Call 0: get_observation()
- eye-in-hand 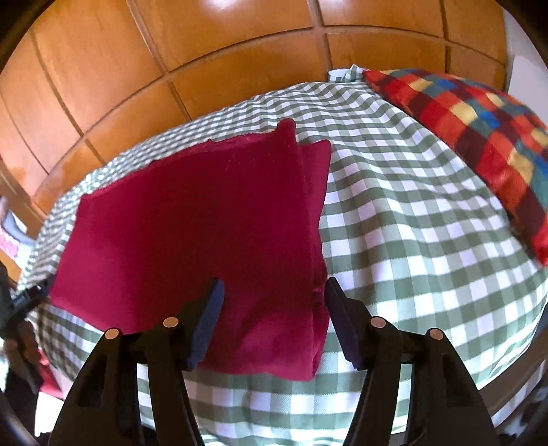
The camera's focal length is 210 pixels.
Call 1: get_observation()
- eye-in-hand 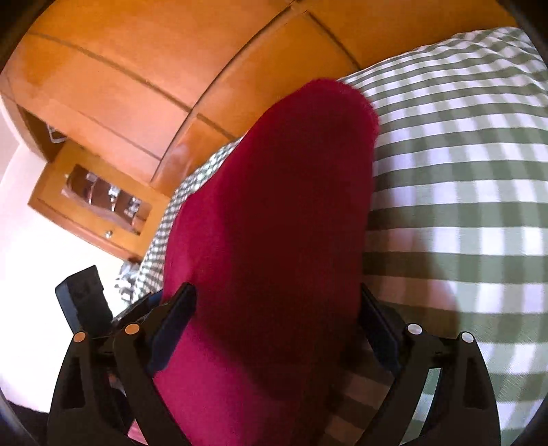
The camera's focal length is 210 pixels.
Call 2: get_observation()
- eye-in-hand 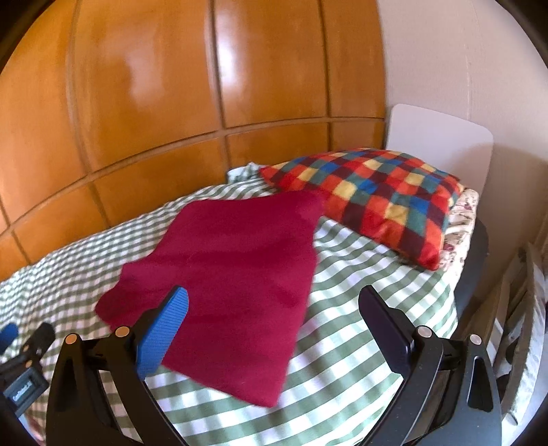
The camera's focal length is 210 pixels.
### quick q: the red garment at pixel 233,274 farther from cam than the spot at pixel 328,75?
No

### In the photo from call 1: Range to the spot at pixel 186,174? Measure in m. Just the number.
0.857

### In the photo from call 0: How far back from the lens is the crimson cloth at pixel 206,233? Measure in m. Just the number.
0.178

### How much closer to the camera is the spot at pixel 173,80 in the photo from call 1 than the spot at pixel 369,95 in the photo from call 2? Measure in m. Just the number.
0.350

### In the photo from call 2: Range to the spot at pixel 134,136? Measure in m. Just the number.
0.434

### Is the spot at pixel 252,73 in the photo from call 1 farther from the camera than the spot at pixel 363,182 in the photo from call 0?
Yes

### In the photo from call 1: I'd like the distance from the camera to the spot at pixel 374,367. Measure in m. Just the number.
0.106

